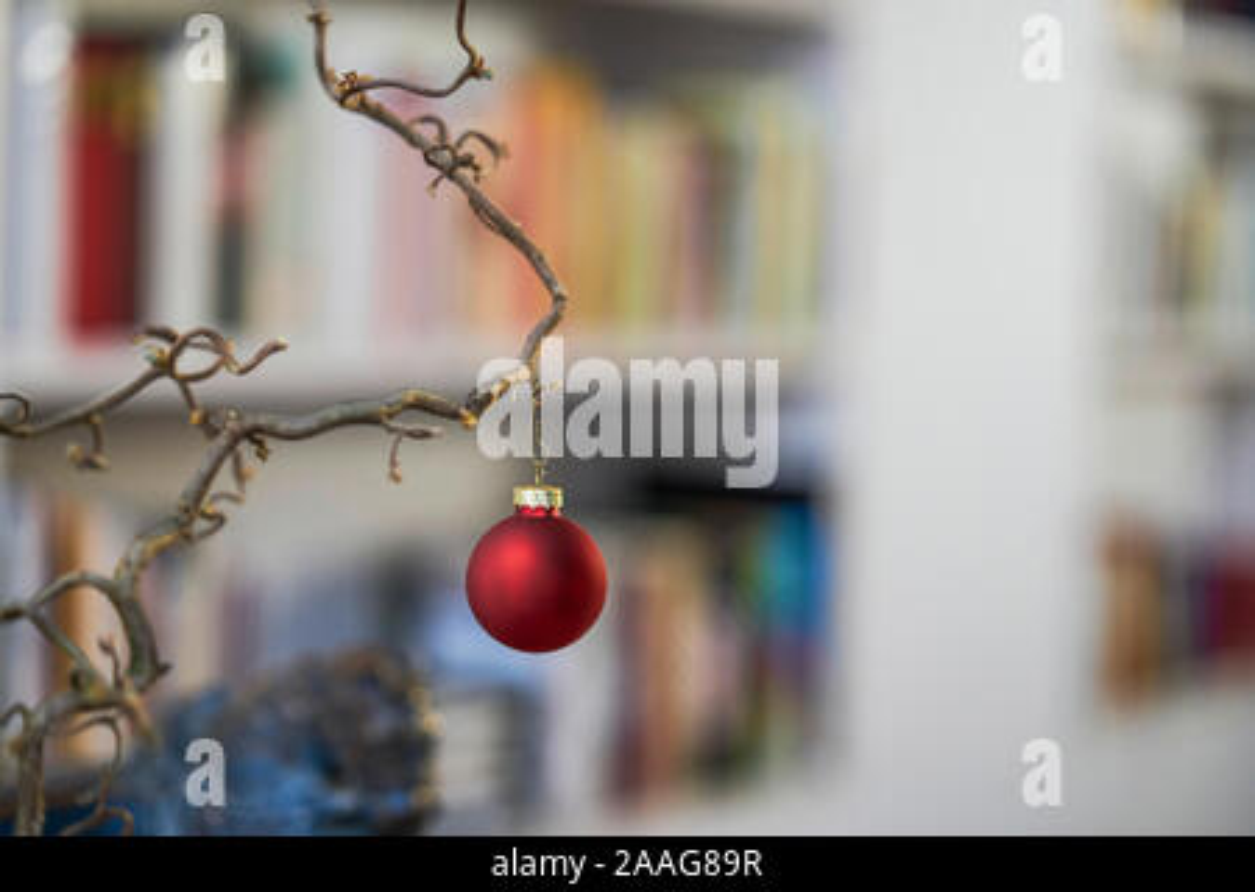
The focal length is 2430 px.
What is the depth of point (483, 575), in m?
0.69
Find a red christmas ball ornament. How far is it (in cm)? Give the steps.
Position in the image: (536, 575)
Endpoints: (536, 486), (536, 650)
Size in the image = 650 − 486 = 164 px
True size ≈ 4.7 cm
Distance from the camera = focal length × true size ÷ size in the image = 2430 × 4.7 ÷ 164 = 69.6 cm
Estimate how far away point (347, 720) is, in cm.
92.0
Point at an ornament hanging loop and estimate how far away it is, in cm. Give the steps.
Position in the image: (536, 422)
Endpoints: (534, 358), (539, 486)
Size in the image = √((539 − 534)² + (486 − 358)²) = 128 px
True size ≈ 3.7 cm
Distance from the camera = focal length × true size ÷ size in the image = 2430 × 3.7 ÷ 128 = 70.2 cm
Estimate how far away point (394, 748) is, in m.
0.92
